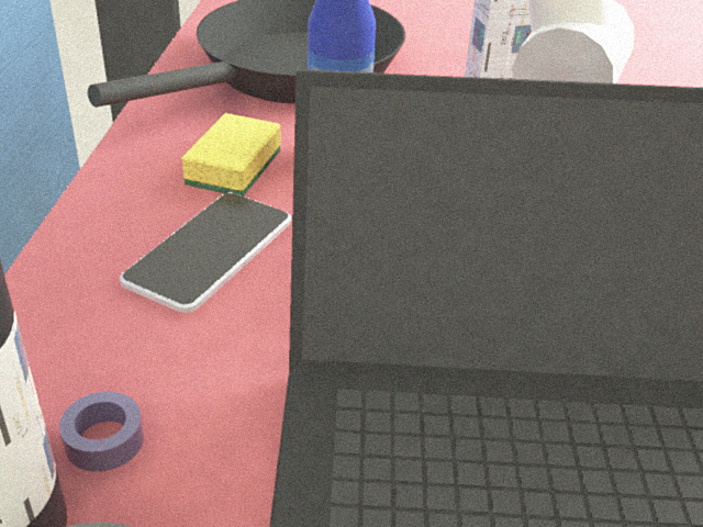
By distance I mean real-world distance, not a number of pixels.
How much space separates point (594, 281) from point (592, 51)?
0.204 meters

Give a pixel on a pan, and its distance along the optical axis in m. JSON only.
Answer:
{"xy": [249, 45], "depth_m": 1.033}

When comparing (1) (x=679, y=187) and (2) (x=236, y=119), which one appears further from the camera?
(2) (x=236, y=119)

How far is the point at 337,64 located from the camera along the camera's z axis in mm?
747

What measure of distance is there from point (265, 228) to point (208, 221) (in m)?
0.051

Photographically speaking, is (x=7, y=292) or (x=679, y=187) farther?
(x=679, y=187)

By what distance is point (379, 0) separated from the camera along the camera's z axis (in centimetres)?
117.8

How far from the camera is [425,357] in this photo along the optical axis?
1.896 feet

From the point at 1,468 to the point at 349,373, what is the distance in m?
0.243

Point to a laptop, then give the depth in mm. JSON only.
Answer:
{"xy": [536, 304], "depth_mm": 563}

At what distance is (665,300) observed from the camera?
1.839 ft

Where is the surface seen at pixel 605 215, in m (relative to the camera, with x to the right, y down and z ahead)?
(0.160, -0.030, 0.542)

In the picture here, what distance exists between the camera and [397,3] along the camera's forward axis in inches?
46.08

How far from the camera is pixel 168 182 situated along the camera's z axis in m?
0.789

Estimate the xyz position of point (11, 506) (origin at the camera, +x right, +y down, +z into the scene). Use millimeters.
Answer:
(-174, 124, 429)

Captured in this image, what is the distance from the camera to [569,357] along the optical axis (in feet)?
1.890

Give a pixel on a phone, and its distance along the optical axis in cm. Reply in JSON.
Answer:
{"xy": [205, 253], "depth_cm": 69.2}

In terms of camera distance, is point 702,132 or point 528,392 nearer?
point 702,132

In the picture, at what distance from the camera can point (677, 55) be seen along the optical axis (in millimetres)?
1063

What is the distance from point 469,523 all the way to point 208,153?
1.405 feet
